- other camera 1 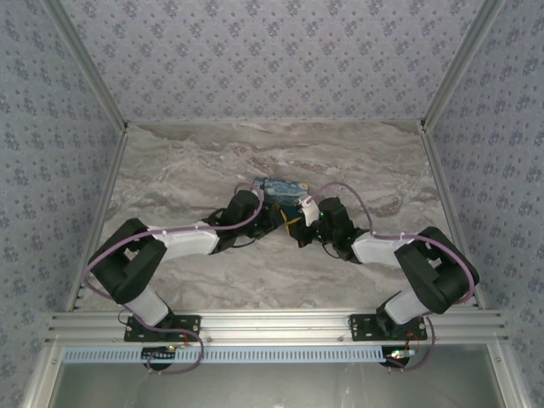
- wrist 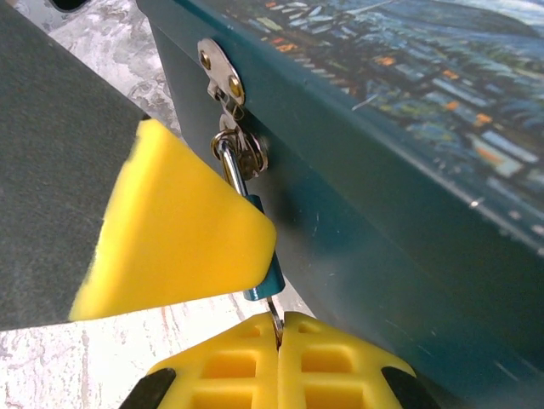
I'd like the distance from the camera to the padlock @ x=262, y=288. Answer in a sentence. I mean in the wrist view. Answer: The scene depth at the padlock @ x=262, y=288 is 0.082 meters.
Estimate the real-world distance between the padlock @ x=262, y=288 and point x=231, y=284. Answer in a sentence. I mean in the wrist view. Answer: Between the padlock @ x=262, y=288 and point x=231, y=284, the distance is 0.012 meters.
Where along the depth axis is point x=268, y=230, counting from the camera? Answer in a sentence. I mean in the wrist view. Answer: Point x=268, y=230 sits 0.078 meters from the camera.
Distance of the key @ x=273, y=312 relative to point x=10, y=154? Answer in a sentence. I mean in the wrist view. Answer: Measured point to point, point x=10, y=154 and the key @ x=273, y=312 are 0.066 meters apart.
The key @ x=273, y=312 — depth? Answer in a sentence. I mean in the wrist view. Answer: The image puts the key @ x=273, y=312 at a depth of 0.087 meters.
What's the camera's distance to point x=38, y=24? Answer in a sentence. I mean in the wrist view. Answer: Point x=38, y=24 appears at a camera distance of 0.515 meters.
